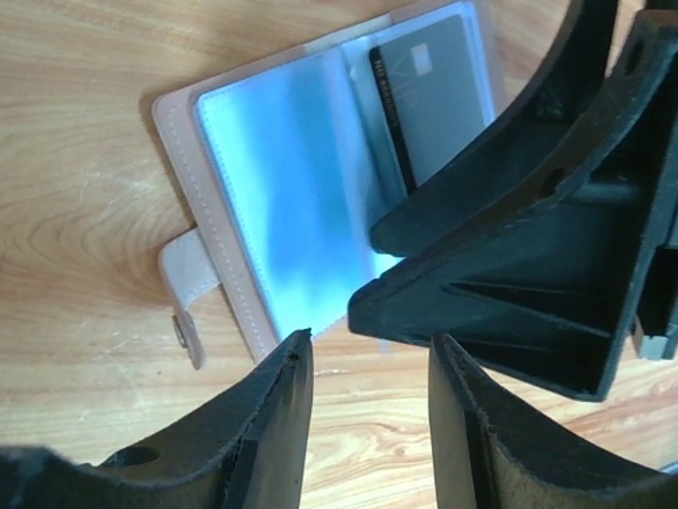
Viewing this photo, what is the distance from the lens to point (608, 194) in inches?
5.53

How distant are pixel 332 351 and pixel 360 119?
0.092 m

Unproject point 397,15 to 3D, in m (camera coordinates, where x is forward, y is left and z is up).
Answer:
(0.229, -0.023, 0.093)

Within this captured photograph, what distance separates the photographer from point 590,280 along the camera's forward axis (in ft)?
0.522

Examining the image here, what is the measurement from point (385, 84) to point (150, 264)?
4.22 inches

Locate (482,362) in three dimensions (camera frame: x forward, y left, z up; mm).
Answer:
(177, -44, -33)

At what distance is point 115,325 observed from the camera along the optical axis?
18.5 cm

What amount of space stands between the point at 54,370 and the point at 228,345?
0.056m

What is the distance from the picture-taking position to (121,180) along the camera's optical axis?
0.589 feet

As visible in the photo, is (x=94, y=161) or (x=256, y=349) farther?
(x=256, y=349)

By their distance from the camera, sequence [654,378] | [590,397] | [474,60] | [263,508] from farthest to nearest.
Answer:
[654,378], [474,60], [590,397], [263,508]

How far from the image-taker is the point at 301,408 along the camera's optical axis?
0.118 metres

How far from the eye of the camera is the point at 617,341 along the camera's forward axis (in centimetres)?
15.3

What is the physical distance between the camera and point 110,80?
6.82 inches

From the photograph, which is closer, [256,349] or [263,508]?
[263,508]

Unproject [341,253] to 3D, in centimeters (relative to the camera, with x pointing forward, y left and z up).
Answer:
(22.6, -0.1, 0.0)

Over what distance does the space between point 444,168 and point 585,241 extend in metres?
0.069

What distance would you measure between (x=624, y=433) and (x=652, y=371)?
0.054 meters

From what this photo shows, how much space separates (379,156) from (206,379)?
105 mm

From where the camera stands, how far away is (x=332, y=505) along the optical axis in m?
0.252

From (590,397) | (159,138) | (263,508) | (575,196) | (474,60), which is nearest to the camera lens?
(263,508)

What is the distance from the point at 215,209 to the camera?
0.652ft

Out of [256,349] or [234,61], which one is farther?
[256,349]
